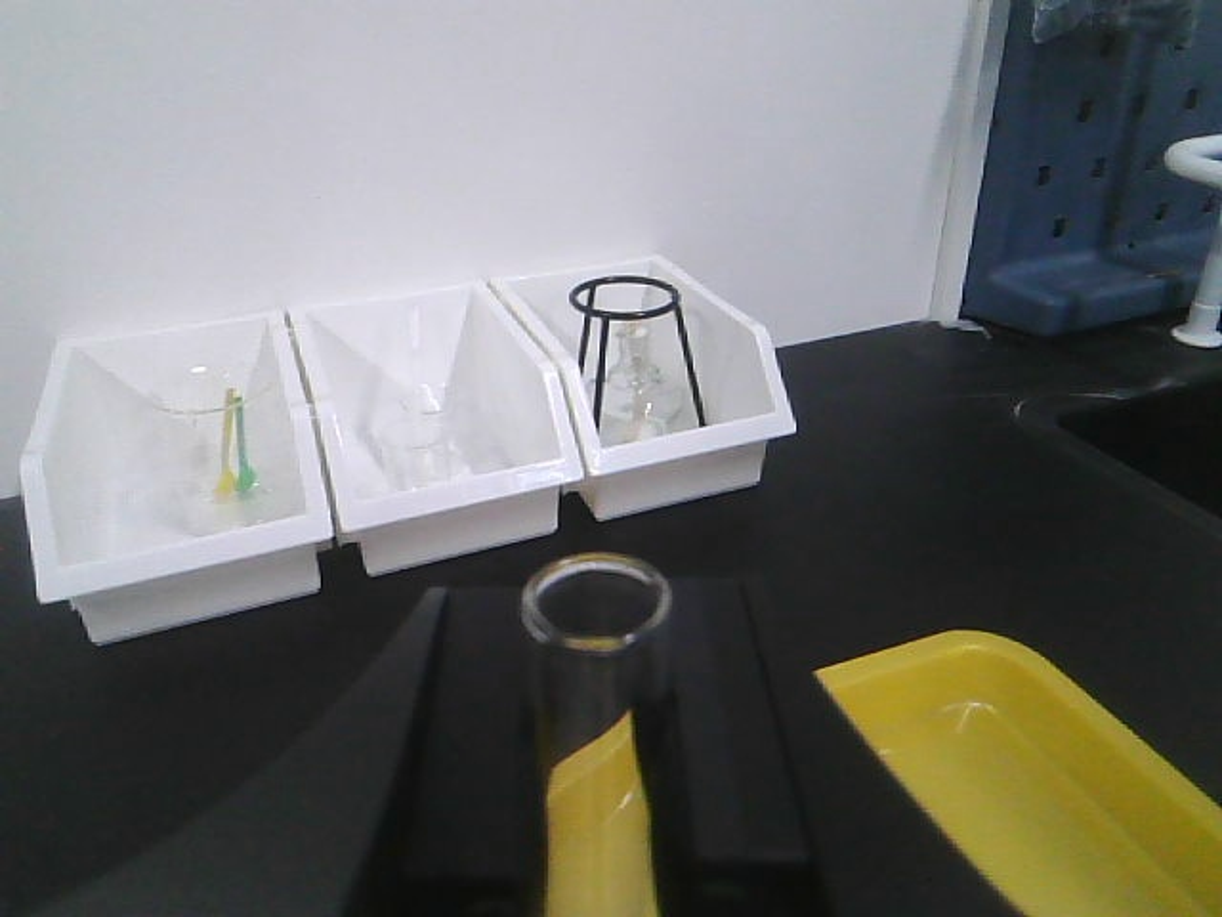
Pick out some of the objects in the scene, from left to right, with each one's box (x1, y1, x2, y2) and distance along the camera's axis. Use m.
- white plastic bin: [21, 313, 332, 644]; 0.675 m
- clear glass beaker: [139, 361, 273, 537]; 0.673 m
- white plastic bin: [292, 285, 580, 575]; 0.753 m
- white plastic bin: [491, 256, 796, 520]; 0.687 m
- clear glass beaker: [521, 554, 672, 917]; 0.097 m
- black ring stand: [569, 275, 706, 428]; 0.747 m
- clear glass bottle: [600, 321, 685, 445]; 0.712 m
- yellow tray: [815, 630, 1222, 917]; 0.444 m
- blue pegboard: [962, 0, 1222, 334]; 0.962 m

